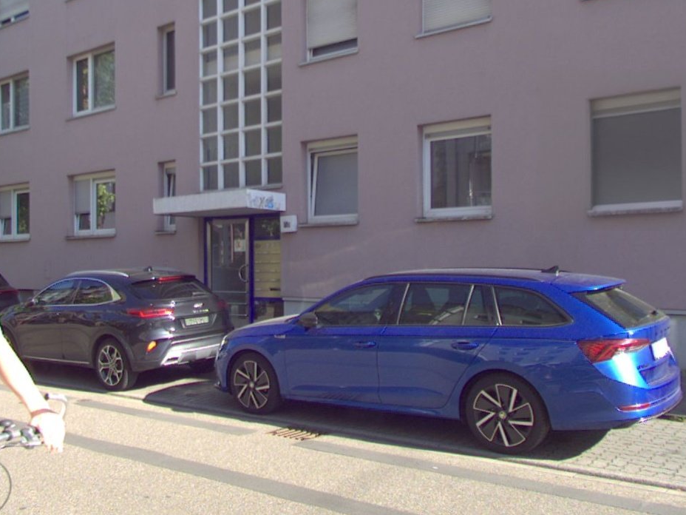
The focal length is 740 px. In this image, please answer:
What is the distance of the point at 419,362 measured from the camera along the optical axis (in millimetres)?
6646

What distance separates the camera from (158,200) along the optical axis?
1491cm

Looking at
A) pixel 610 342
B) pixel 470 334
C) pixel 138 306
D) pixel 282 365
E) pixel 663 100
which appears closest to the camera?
pixel 610 342

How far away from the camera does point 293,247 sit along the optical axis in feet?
42.4

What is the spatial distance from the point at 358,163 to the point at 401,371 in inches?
235

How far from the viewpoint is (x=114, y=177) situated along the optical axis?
51.5 feet

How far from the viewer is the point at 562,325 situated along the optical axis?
619 centimetres

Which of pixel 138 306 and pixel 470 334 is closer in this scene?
pixel 470 334

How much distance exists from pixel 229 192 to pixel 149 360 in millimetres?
5711

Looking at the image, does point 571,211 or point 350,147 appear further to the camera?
point 350,147

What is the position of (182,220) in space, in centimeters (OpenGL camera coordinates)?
(-320, 72, -1441)

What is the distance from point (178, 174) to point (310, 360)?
822cm

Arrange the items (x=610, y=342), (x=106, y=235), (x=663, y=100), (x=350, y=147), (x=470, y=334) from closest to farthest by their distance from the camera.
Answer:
(x=610, y=342) < (x=470, y=334) < (x=663, y=100) < (x=350, y=147) < (x=106, y=235)

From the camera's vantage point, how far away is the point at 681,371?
666 cm

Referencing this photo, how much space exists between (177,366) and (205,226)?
5510mm

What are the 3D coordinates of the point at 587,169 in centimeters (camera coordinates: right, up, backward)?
(316, 112, -1029)

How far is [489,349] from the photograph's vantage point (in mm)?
6284

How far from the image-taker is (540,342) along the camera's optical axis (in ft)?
20.2

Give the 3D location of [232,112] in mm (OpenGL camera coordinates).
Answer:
(-2310, 2932, -15132)

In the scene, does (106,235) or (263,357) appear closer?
(263,357)

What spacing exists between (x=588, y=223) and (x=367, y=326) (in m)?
4.56

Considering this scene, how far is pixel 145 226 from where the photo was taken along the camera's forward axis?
1504 centimetres

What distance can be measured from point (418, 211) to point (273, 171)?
3206mm
